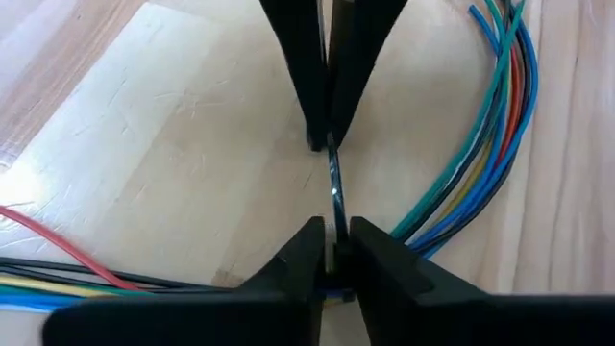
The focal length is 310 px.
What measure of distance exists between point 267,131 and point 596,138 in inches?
5.81

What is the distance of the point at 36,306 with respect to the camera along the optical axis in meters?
0.112

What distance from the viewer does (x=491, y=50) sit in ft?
0.506

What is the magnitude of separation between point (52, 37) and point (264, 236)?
0.143 metres

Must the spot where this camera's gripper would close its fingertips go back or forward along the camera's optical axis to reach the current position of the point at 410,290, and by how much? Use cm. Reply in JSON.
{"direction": "back", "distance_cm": 5.0}

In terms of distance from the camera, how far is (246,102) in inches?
5.47

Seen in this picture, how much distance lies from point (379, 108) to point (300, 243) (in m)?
0.085

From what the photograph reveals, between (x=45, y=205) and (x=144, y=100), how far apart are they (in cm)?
5.8

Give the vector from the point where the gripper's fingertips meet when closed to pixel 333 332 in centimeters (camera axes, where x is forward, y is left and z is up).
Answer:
(0.1, 0.2, -3.6)

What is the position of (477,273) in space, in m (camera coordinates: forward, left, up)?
(0.119, -0.064, -0.037)

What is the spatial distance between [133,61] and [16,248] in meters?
0.091

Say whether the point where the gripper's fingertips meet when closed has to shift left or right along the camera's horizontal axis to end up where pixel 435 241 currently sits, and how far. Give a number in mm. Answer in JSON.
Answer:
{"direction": "right", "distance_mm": 42}

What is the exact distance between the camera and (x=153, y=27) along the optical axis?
0.152m

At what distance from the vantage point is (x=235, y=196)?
0.127m

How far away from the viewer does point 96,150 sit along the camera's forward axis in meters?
0.131

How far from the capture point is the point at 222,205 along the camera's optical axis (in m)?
0.126

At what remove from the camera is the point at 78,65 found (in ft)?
0.471

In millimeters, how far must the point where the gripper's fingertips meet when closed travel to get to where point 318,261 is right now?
36

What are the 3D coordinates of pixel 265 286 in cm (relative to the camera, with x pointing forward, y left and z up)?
(6.0, 0.9, -2.1)

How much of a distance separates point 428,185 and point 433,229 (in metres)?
0.019

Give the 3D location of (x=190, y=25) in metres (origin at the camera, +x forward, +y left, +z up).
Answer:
(0.153, 0.059, 0.075)

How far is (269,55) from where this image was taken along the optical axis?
0.148m
